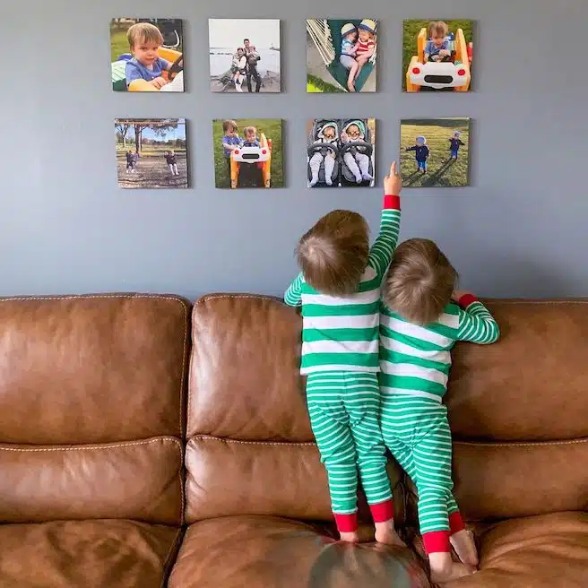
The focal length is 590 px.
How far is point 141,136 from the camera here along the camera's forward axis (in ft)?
6.08

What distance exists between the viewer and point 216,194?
6.27ft

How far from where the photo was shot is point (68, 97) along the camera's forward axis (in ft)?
6.01

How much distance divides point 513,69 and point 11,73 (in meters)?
1.58

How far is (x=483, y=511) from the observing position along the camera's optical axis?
5.29 feet

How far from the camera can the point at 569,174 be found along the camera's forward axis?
196 centimetres

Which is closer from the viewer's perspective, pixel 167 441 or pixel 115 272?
pixel 167 441

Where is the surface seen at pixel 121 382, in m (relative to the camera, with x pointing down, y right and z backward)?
(0.24, -0.48, -1.62)

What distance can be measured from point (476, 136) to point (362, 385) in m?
0.93

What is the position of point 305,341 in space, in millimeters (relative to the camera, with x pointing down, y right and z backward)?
(131, 31, -1630)

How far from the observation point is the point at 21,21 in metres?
1.79

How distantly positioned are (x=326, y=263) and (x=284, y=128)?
603mm

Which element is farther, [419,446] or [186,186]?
[186,186]

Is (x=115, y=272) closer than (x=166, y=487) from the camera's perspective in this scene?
No

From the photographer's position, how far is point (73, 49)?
1.81 meters

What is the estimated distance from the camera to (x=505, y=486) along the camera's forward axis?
1607mm

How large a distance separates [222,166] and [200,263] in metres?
0.33

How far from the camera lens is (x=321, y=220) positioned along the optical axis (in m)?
1.59

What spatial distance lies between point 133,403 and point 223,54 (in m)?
1.09

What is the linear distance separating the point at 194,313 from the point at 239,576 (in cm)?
71

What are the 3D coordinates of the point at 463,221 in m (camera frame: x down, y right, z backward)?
(-0.24, 0.57, -1.97)
